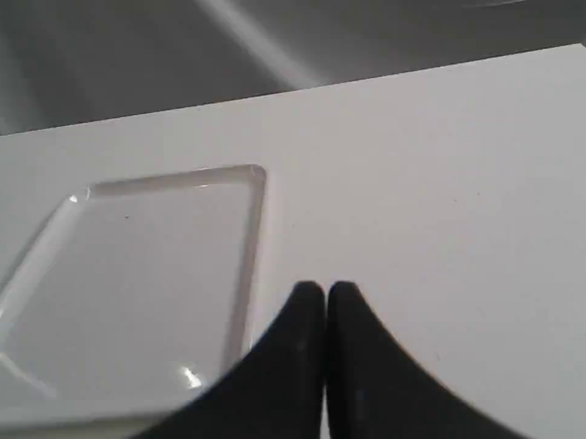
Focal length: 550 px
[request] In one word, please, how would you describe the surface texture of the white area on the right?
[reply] Smooth
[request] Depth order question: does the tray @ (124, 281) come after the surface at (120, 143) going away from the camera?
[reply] No
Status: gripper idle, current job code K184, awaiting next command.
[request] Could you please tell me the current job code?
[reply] Job code K184
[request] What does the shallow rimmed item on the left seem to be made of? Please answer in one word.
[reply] Plastic
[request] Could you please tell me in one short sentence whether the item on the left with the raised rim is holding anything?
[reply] It looks empty in the part that is visible.
